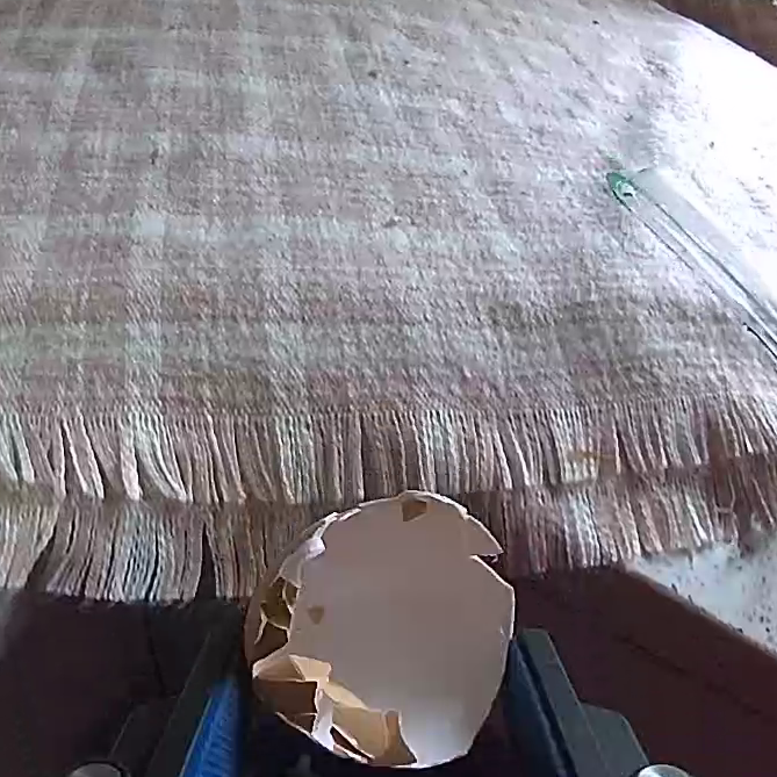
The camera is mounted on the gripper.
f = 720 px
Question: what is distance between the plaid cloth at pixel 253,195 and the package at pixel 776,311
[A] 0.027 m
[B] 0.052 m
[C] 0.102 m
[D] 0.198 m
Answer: [D]

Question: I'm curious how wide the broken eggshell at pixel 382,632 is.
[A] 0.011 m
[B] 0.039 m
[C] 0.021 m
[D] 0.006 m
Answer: [B]

